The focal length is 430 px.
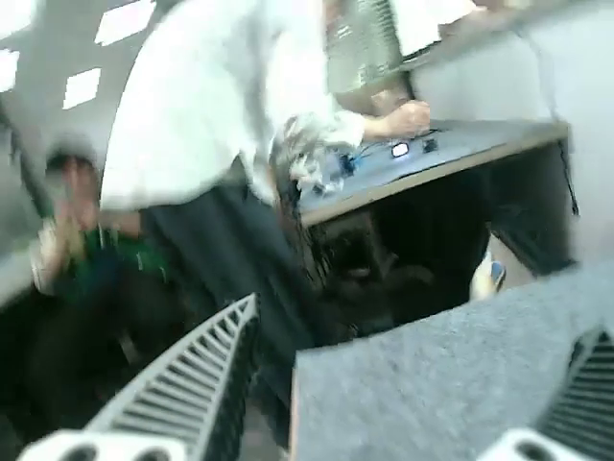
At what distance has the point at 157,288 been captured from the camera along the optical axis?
1554mm

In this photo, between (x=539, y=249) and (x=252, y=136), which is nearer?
(x=539, y=249)

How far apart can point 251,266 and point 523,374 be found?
55.9 cm

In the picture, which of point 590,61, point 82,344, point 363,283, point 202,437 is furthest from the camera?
point 363,283

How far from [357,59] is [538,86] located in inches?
37.05

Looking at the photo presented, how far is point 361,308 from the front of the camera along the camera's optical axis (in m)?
1.48

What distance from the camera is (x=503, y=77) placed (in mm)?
998

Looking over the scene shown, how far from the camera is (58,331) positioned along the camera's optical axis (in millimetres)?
1388

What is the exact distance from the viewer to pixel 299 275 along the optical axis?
0.81 metres

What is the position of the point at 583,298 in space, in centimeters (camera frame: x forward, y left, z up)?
(32.6, -20.9, -5.0)

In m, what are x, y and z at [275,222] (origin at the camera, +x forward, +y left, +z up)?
(0.781, 0.054, 0.017)

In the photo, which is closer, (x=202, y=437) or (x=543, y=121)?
(x=202, y=437)

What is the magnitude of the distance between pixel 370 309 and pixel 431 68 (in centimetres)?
81.4

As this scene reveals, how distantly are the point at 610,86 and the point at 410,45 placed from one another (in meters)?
1.02

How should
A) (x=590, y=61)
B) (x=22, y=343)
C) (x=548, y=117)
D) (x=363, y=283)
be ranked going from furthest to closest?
(x=363, y=283) > (x=22, y=343) > (x=548, y=117) > (x=590, y=61)

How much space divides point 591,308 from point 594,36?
59.3cm

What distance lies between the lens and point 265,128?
0.75m

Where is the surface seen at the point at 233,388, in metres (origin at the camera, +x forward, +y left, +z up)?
(0.094, 0.016, -0.034)

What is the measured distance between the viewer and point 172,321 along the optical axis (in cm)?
158.7

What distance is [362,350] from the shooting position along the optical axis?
369 millimetres

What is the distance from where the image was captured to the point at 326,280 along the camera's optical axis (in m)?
1.72

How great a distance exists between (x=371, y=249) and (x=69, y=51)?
5.251 ft

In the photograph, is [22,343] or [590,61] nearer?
[590,61]
